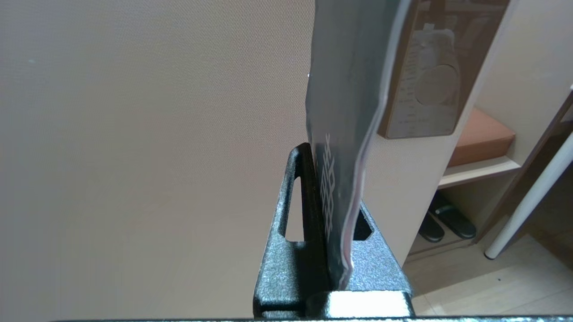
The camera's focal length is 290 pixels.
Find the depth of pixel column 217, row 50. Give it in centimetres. 20.8 centimetres
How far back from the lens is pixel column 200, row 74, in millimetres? 216 millimetres
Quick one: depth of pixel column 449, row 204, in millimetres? 1189 millimetres
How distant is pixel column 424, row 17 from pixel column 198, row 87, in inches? 6.9 inches
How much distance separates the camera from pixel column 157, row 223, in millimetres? 297 millimetres
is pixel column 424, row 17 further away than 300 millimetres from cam no
